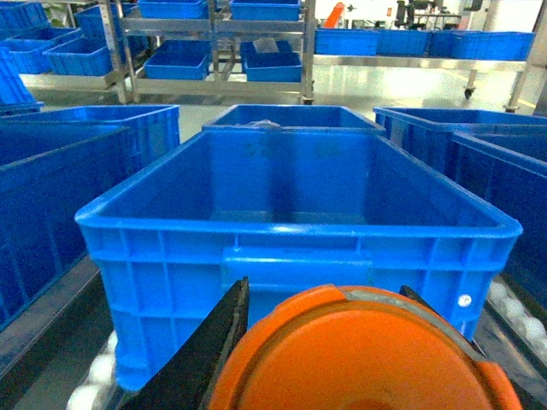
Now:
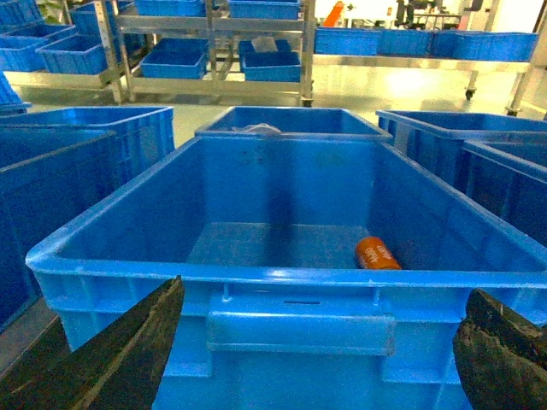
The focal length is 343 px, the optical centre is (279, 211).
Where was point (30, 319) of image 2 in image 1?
[60, 288]
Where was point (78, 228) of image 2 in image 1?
[111, 198]
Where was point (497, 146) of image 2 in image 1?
[483, 137]
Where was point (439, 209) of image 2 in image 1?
[422, 189]
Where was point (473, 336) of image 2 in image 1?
on the gripper
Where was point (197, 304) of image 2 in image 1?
[213, 255]
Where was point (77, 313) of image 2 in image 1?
[115, 264]
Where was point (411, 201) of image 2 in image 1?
[400, 185]
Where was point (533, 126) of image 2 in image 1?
[522, 121]
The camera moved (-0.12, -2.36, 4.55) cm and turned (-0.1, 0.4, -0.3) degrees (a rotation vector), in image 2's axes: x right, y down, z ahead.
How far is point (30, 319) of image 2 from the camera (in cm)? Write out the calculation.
In image 1: (60, 288)
Lens distortion: small
Corrected for the turn = (60, 288) rotated by (0.1, -0.4, 0.3) degrees = (56, 287)
Parallax in y = 287 − 319 = -32 px
Pixels from centre = 287 − 211 = 76 px
Depth = (focal length × move down − pixels from centre × move ahead) ÷ parallax = (343 × (-2.36) − 76 × 4.55) ÷ (-32) = (-809.48 − 345.8) ÷ (-32) = -1155.28 ÷ (-32) = 36.1 cm
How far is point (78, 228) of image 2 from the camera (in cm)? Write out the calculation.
In image 1: (111, 198)
Lens distortion: small
Corrected for the turn = (111, 198) rotated by (0.1, -0.4, 0.3) degrees = (108, 196)
Parallax in y = 196 − 228 = -32 px
Pixels from centre = 196 − 211 = -15 px
Depth = (focal length × move down − pixels from centre × move ahead) ÷ parallax = (343 × (-2.36) − (-15) × 4.55) ÷ (-32) = (-809.48 − (-68.25)) ÷ (-32) = -741.23 ÷ (-32) = 23.2 cm
